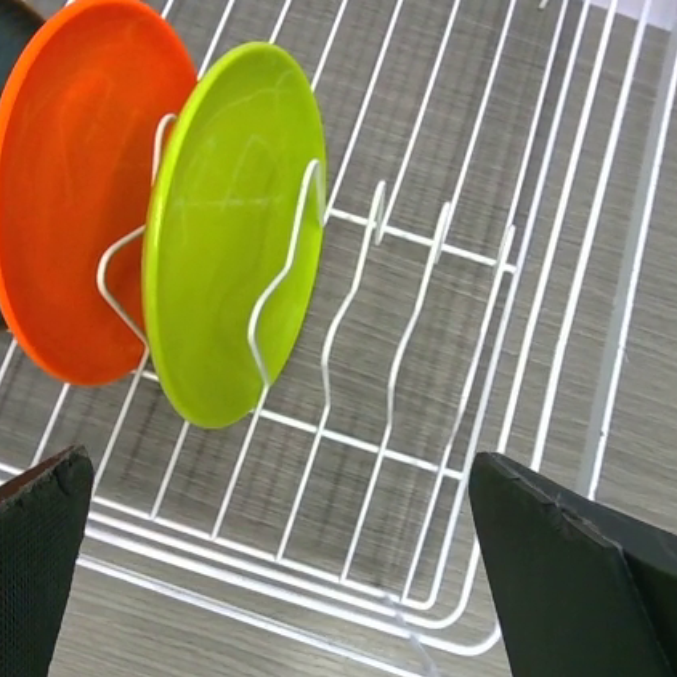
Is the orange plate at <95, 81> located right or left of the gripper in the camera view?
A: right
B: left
B
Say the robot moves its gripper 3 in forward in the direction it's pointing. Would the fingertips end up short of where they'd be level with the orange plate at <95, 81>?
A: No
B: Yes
B
